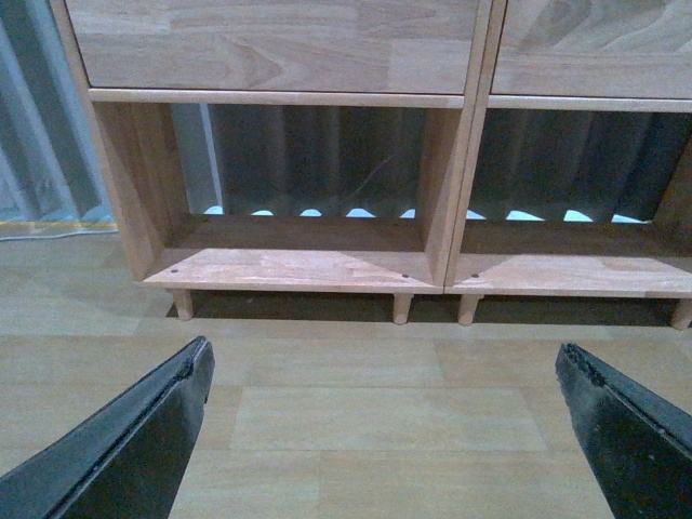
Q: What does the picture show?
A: Two light wooden shelf units with short legs stand in front of curtains, with dark gripper fingers in the foreground.
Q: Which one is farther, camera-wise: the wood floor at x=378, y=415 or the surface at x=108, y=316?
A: surface at x=108, y=316
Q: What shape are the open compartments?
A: They are rectangular.
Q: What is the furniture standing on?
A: It is standing on a wood-look floor.
